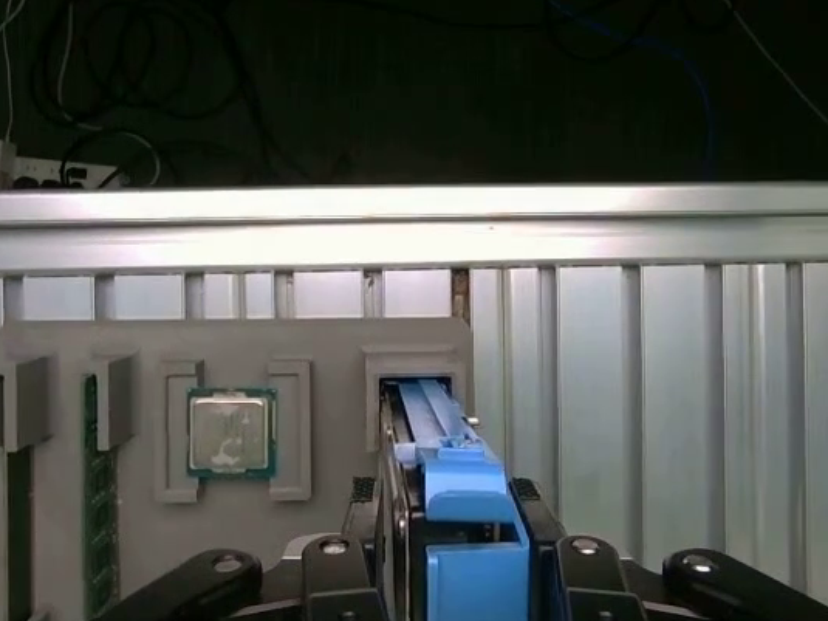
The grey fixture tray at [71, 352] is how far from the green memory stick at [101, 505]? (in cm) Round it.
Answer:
approx. 7 cm
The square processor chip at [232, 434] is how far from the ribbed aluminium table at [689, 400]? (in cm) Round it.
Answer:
approx. 21 cm
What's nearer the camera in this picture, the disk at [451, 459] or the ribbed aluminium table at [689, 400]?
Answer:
the disk
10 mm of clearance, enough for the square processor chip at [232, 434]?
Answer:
nope
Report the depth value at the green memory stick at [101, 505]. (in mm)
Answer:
approx. 246 mm
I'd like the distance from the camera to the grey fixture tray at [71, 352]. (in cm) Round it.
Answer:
approx. 26 cm
